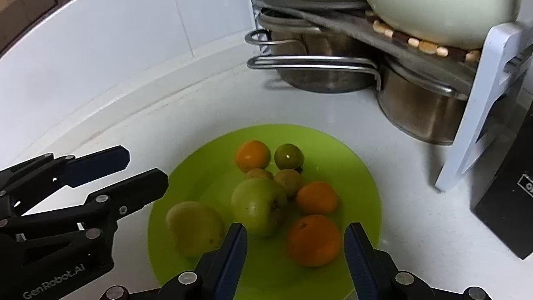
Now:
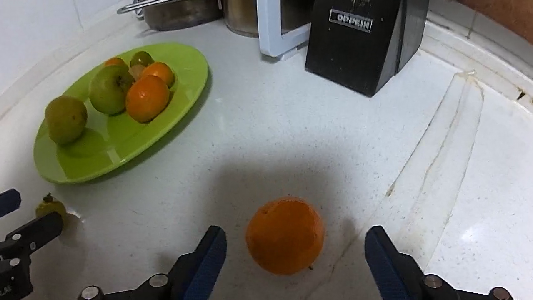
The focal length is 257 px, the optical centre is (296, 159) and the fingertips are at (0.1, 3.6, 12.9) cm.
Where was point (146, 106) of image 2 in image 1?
[317, 259]
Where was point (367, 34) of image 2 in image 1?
out of view
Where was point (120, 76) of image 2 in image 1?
[275, 200]
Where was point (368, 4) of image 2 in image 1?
out of view
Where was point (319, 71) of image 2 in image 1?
[486, 220]
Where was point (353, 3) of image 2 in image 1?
out of view
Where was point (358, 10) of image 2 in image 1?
out of view
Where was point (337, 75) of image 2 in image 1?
[502, 232]
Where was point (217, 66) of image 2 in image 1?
[378, 174]
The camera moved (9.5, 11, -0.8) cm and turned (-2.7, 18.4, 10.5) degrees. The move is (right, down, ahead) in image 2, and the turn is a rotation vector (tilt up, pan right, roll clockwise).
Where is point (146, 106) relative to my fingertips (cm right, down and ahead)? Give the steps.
Same point in image 1: (317, 259)
Lens distortion: too large to triangulate
Depth ≈ 18.5 cm
Right of the camera ≈ -12.4 cm
Down from the camera ≈ -4.4 cm
From the fingertips = (right, down, depth) - fingertips = (-12.4, -4.4, 18.5) - (0.1, 3.6, 12.9) = (-12.5, -8.0, 5.6) cm
Between the fingers? no
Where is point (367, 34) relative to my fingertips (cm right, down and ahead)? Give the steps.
Same point in image 1: out of view, so can't triangulate
Depth ≈ 19.7 cm
Right of the camera ≈ 6.2 cm
Down from the camera ≈ -10.8 cm
From the fingertips = (right, down, depth) - fingertips = (6.2, -10.8, 19.7) - (0.1, 3.6, 12.9) = (6.1, -14.4, 6.8) cm
Between the fingers? no
